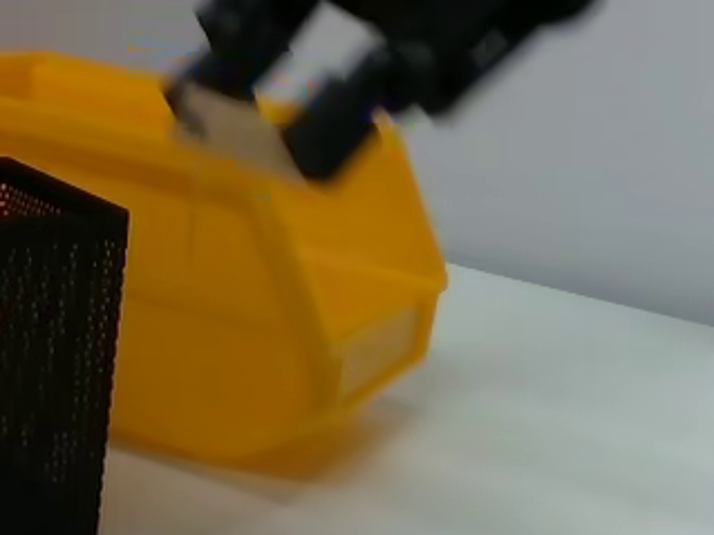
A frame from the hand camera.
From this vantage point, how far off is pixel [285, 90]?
Around 92.9 cm.
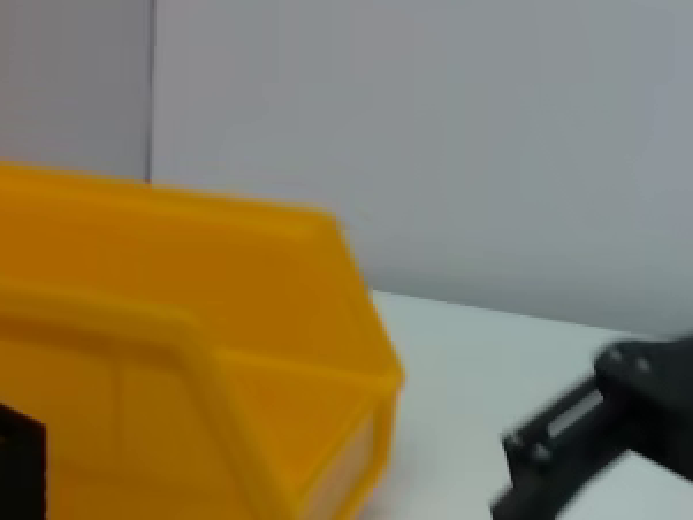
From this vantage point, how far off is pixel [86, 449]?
Around 42.9 cm.
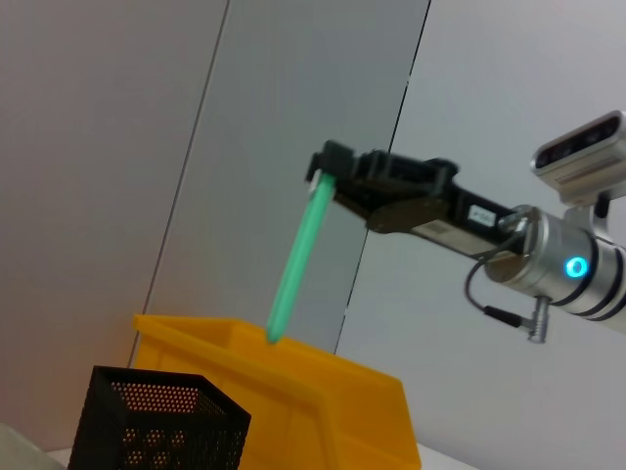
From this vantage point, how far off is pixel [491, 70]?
Around 82.1 cm.
